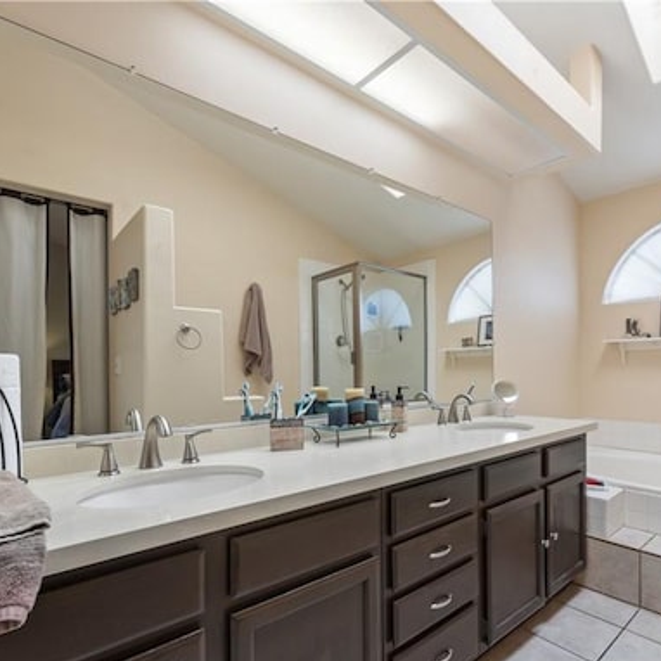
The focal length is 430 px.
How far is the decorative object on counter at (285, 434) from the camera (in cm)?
155.5
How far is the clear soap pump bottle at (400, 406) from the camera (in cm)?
202.3
